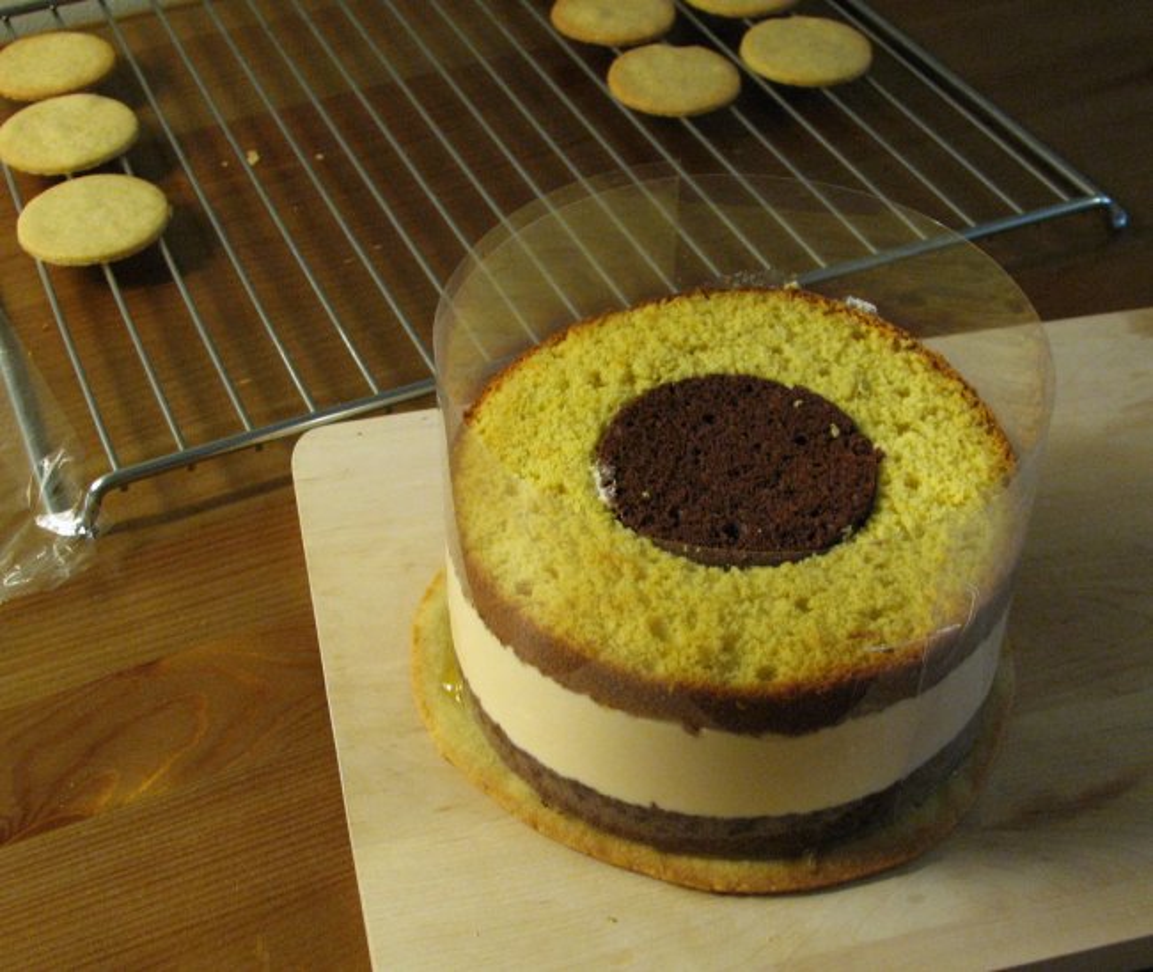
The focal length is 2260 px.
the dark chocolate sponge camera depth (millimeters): 735
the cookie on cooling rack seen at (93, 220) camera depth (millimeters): 998
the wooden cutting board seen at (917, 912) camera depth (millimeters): 716
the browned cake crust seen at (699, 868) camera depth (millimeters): 728
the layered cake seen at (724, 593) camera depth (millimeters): 691
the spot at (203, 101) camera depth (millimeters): 1123
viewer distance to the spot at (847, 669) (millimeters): 685
